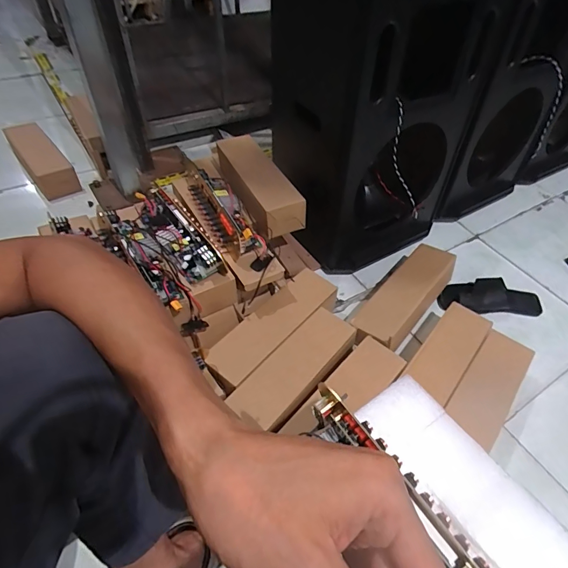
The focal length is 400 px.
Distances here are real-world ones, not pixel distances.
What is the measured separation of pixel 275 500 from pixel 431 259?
806mm

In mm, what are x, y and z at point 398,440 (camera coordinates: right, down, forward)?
(115, 156, 385)

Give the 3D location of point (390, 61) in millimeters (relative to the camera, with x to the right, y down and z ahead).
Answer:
(179, -369, 661)

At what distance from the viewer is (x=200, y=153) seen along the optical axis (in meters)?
1.327

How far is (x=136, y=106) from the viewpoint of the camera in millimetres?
1178

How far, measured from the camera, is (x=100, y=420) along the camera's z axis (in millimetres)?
270

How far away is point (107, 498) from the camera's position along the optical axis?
0.320 m

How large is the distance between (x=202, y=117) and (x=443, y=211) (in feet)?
2.623

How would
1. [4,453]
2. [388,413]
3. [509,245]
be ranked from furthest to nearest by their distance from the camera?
[509,245] > [388,413] > [4,453]

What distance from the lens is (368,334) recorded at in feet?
2.479

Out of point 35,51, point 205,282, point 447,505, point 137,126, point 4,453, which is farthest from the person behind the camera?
point 35,51

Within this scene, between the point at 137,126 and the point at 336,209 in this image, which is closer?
the point at 336,209

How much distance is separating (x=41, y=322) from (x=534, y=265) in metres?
1.091

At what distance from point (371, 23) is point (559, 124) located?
108.1 centimetres

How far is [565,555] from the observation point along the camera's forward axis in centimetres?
31.3

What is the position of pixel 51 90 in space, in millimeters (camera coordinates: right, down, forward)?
(-840, -704, 1543)

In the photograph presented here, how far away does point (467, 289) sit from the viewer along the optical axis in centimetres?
89.9

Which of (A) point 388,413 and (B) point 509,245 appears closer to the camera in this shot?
(A) point 388,413

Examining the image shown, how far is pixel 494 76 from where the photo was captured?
817mm

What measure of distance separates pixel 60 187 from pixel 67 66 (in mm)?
783

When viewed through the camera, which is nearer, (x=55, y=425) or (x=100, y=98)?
(x=55, y=425)

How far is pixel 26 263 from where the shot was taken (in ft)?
0.978

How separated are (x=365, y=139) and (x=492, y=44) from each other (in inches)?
12.25
